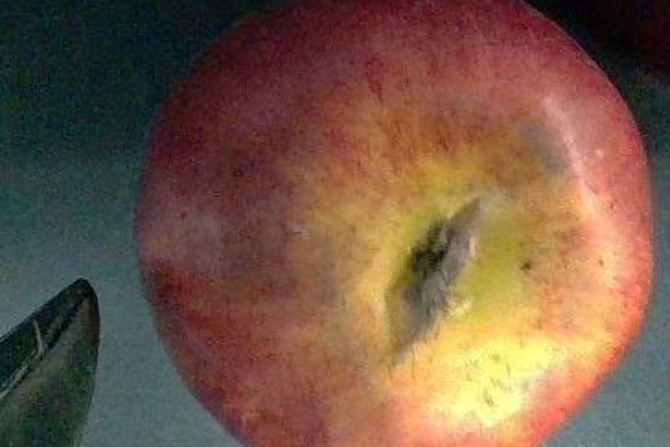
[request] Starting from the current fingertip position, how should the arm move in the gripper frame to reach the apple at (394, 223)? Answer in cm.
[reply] Left by 0.2 cm; up by 2.2 cm; back by 1.0 cm.
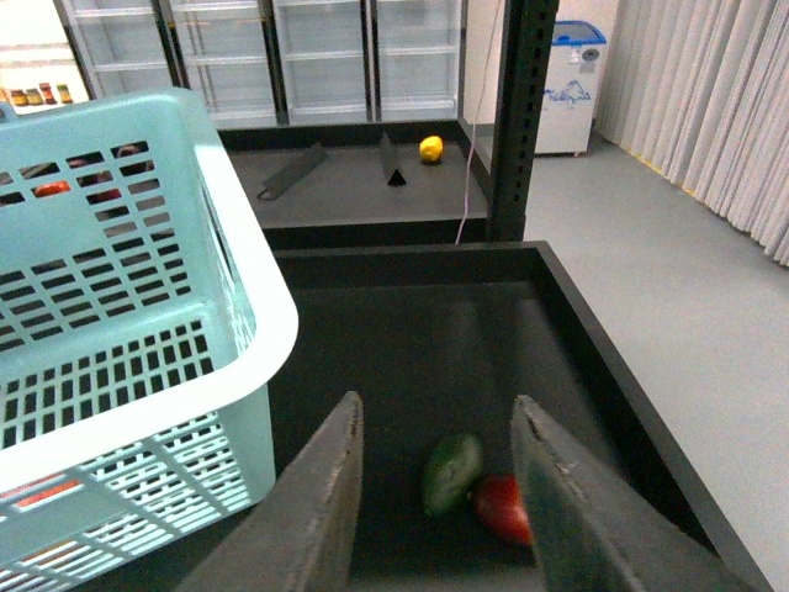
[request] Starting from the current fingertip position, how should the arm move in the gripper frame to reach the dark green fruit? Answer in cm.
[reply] Right by 5.1 cm; down by 33.0 cm; forward by 27.0 cm.
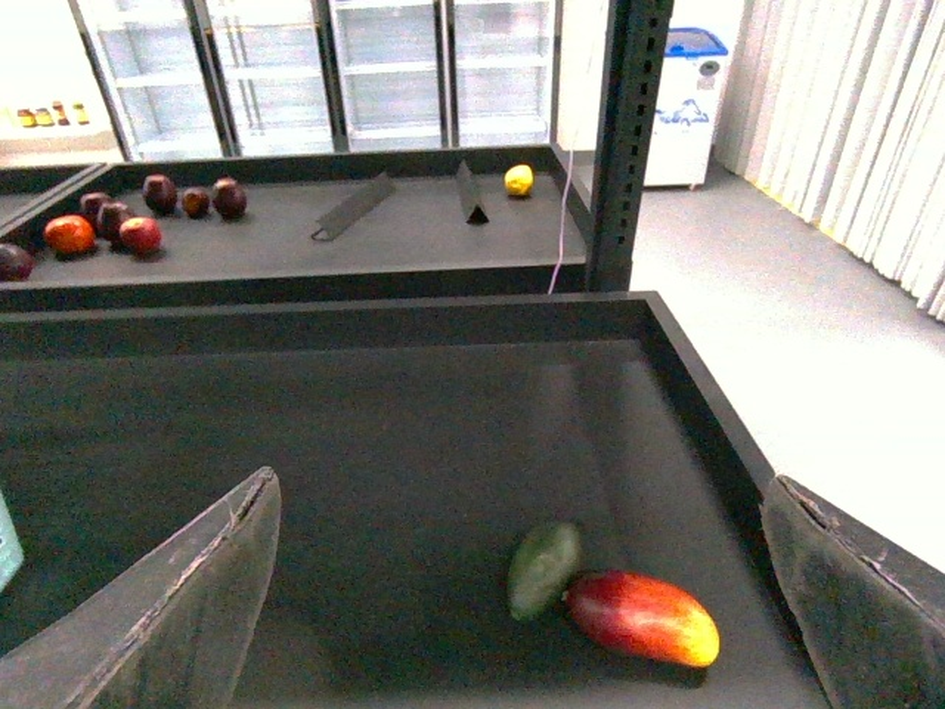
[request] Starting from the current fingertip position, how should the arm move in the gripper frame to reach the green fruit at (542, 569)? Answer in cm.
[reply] Right by 5.0 cm; down by 33.0 cm; forward by 26.5 cm.
